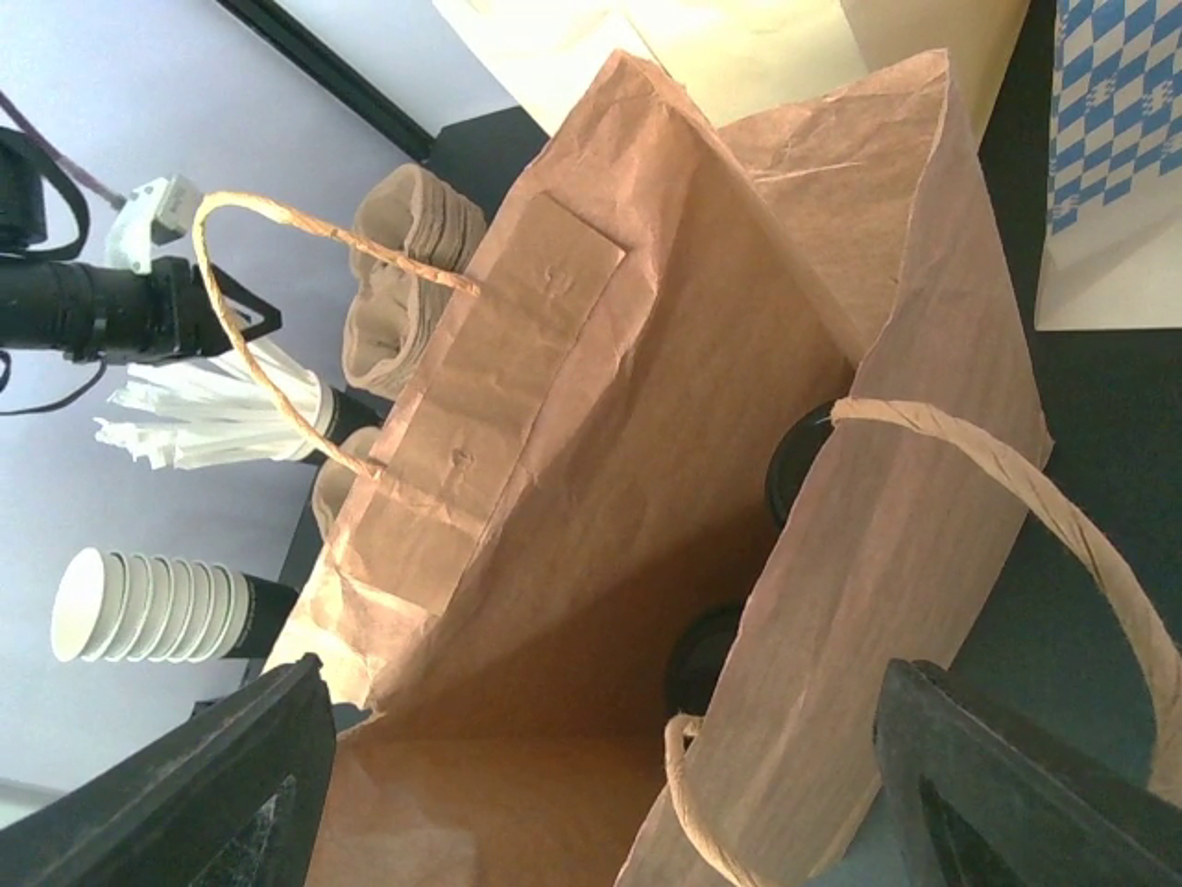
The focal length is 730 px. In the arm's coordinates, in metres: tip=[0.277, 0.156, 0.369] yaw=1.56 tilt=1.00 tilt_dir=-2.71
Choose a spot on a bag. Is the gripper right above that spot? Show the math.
Bag: pixel (687, 291)
Spot straight below the gripper: (990, 742)
Offset right in the image ≈ -0.052 m
Offset up in the image ≈ 0.171 m
Image right, in the arm's axes = (cos(yaw), sin(yaw)) = (cos(1.56), sin(1.56)) = (0.011, 1.000)
Image up, in the arm's axes = (-sin(yaw), cos(yaw)) = (-1.000, 0.011)
Move = offset right × image right + offset up × image up = -0.052 × (0.011, 1.000) + 0.171 × (-1.000, 0.011) = (-0.172, -0.050) m
New position = tip + move = (0.277, 0.156) + (-0.172, -0.050) = (0.105, 0.106) m
Length of the move = √((-0.172)² + (-0.050)²) = 0.179 m
Lined up (within 0.02 m)? 0.179 ≥ 0.02, so no
